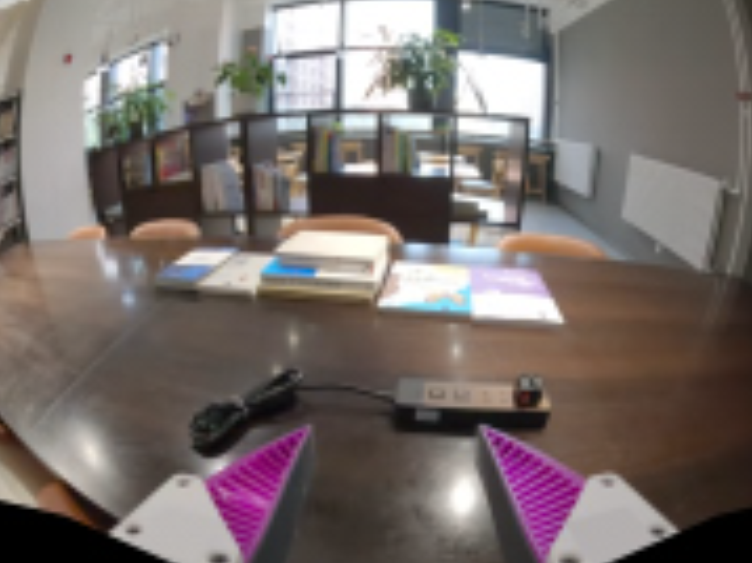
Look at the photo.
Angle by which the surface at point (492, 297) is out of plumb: 87°
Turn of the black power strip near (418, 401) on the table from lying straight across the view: 7°
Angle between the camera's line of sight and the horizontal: 25°
